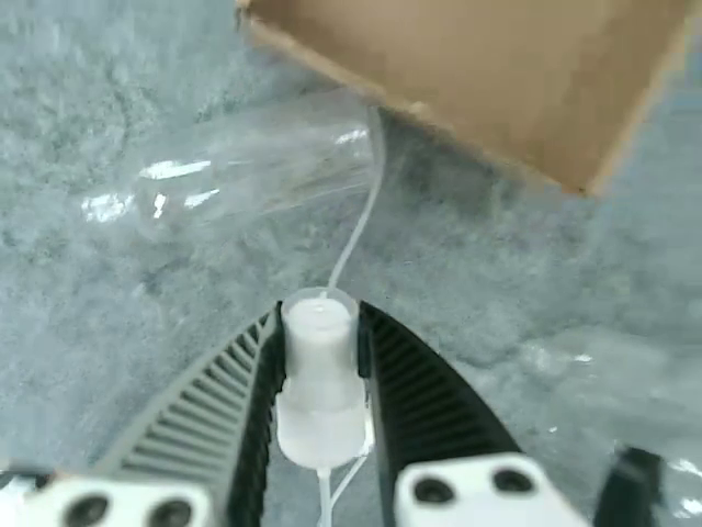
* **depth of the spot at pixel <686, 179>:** 24 cm.
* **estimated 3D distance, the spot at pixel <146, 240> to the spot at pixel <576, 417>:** 24 cm.
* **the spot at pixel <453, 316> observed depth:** 25 cm.
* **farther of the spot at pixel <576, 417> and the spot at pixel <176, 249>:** The spot at pixel <576, 417>.
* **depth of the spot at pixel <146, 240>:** 22 cm.
